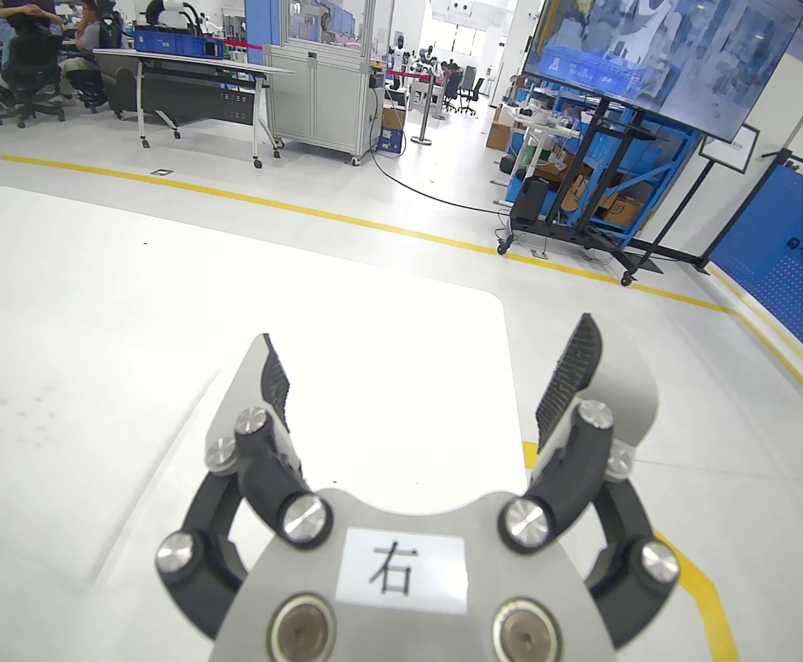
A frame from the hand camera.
The range from the camera to the white label @ (x=386, y=568) is 5.3 cm.
The true length of the white label @ (x=386, y=568), not its pixel size, is 2.3 cm.
